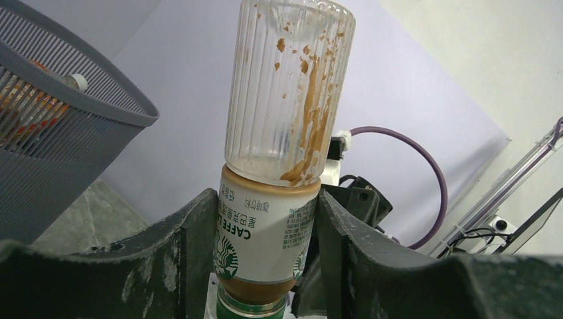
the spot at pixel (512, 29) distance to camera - 76.0 centimeters.
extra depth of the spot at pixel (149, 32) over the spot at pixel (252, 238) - 66.8 centimeters.
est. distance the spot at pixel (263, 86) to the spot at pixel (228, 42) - 74.2 centimeters.
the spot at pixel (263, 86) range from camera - 11.5 centimeters.
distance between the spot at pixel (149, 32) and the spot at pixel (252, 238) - 85.3 centimeters.
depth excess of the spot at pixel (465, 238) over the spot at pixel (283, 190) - 58.1 centimeters.
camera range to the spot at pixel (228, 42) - 78.3 centimeters.
